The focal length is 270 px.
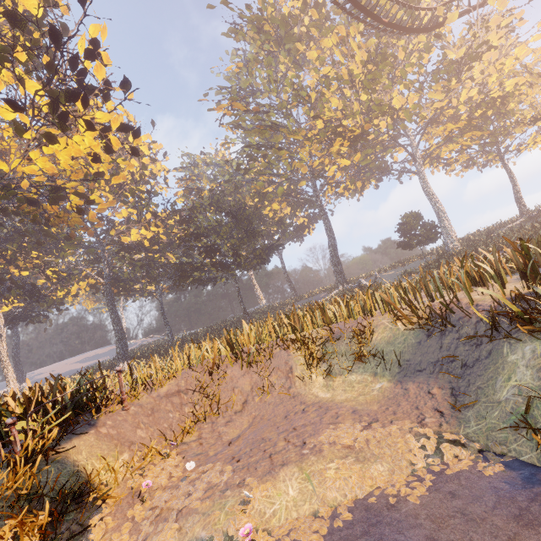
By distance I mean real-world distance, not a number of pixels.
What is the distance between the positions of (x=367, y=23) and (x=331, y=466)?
98.3ft

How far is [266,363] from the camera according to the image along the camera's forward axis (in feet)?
28.3

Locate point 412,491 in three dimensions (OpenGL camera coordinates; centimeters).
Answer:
(176, -275, -336)

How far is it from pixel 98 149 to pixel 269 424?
56.9ft

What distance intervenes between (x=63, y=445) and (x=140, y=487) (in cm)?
177

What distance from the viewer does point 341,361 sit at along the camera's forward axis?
765cm

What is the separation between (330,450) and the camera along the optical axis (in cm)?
436

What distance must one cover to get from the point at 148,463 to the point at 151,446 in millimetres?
279

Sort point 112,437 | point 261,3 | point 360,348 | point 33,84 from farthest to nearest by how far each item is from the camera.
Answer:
point 261,3
point 33,84
point 360,348
point 112,437

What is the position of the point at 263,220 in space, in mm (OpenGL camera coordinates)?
(-1215, 8507, -45750)

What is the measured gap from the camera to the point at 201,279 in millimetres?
36250

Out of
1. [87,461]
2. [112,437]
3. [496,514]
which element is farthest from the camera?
[112,437]

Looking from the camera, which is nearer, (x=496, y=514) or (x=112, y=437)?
(x=496, y=514)

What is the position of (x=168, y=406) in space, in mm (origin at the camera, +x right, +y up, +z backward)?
(-2646, -3525, -7027)

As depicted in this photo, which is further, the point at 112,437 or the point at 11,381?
the point at 11,381

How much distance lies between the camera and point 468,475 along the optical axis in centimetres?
337

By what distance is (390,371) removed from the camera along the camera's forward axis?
644 centimetres

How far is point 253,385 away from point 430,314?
206 inches

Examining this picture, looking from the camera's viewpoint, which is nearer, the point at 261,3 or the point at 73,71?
the point at 73,71

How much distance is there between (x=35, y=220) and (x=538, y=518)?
26087 mm

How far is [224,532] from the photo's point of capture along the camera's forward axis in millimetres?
3465

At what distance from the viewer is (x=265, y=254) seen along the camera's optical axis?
113ft

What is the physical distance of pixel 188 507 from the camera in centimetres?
399
